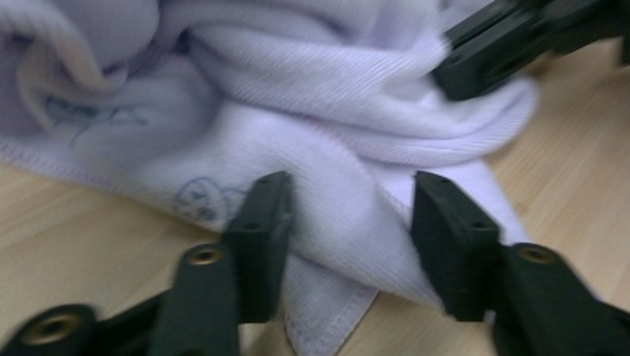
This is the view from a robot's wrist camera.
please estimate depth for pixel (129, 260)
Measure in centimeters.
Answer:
12cm
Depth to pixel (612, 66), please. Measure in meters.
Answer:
0.22m
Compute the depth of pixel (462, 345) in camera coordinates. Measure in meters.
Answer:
0.11m
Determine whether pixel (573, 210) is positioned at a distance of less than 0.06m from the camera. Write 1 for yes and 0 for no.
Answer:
0
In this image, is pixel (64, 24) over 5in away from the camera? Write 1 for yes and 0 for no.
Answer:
0
